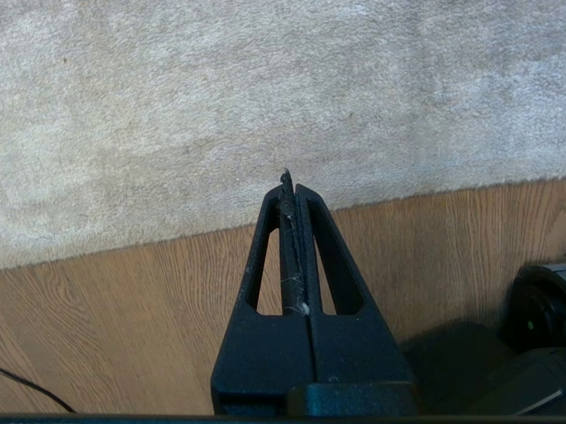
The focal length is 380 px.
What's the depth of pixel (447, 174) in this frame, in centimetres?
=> Approx. 45.9cm
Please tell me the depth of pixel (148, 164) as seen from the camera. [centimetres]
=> Approx. 44.9cm
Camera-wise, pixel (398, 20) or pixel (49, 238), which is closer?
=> Pixel (398, 20)
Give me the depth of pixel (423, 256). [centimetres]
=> Approx. 51.8cm
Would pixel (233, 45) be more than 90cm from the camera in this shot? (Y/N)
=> N
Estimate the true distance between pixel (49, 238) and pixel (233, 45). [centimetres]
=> Approx. 34.6cm
